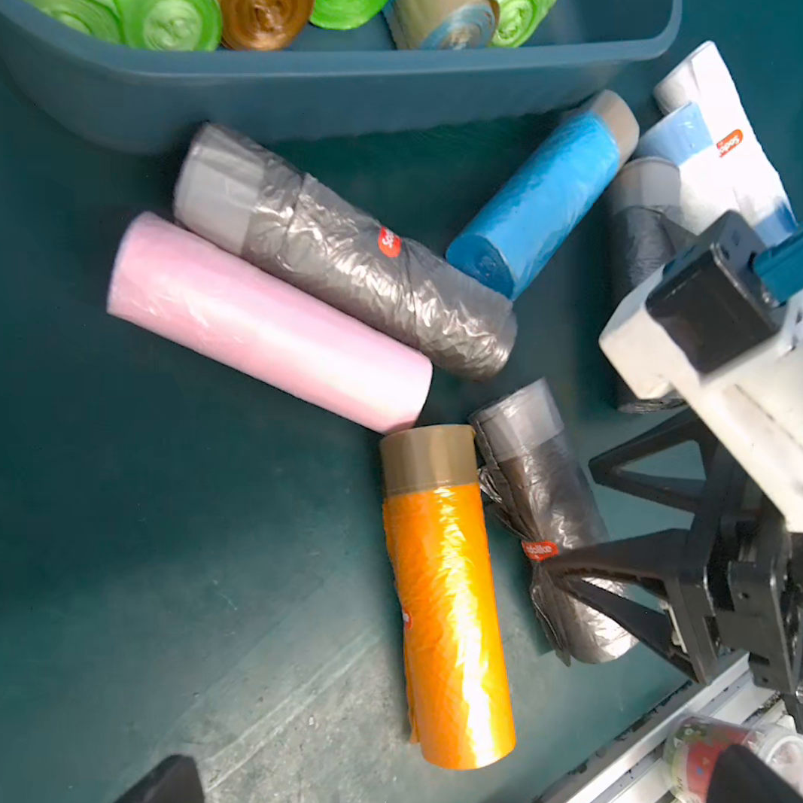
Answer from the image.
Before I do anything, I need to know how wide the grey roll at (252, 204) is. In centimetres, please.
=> 4.1 centimetres
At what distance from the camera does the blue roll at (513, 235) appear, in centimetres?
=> 26.0 centimetres
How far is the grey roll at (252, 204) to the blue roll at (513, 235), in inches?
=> 5.0 inches
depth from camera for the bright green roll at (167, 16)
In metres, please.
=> 0.197 metres
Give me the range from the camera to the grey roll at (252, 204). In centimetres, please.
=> 19.7 centimetres
